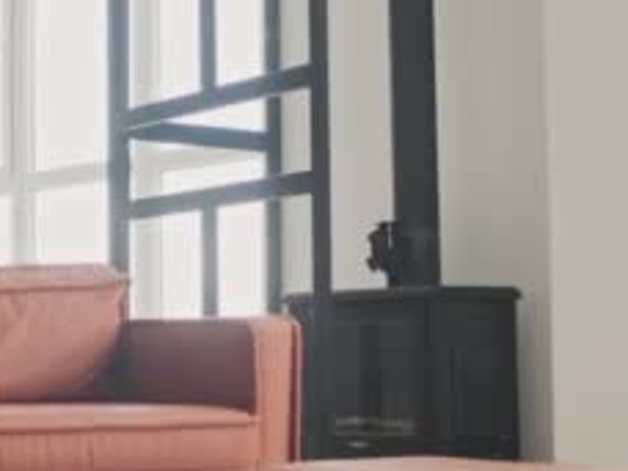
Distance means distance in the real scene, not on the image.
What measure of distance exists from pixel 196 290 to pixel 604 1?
1.71 meters

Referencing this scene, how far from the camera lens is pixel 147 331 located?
3482 mm

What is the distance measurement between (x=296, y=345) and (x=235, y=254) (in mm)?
2149

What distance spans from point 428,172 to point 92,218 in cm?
391

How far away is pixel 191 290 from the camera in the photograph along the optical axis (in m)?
5.72

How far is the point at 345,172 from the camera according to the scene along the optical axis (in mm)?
5928

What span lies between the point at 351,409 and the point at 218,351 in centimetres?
173

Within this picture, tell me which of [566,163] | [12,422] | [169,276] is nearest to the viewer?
[12,422]

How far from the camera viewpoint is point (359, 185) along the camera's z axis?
588 cm

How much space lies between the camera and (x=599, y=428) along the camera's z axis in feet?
15.4

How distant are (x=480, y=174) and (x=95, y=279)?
2.24 metres

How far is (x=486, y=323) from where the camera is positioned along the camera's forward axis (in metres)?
4.98

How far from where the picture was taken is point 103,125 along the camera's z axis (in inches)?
346

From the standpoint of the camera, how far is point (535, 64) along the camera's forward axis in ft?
17.6

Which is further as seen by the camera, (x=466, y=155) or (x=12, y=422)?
(x=466, y=155)

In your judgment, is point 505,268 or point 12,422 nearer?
point 12,422

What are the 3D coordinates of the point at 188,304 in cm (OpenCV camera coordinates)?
(-45, 25, 591)

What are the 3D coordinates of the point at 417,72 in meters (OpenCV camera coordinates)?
(0.31, -0.50, 5.03)

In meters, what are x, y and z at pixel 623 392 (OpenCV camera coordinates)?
(0.85, 0.44, 4.65)

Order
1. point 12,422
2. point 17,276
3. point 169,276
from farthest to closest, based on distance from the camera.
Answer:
point 169,276 → point 17,276 → point 12,422

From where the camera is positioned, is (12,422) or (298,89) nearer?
(12,422)

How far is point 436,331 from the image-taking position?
4795 mm

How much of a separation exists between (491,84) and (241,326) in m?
2.48
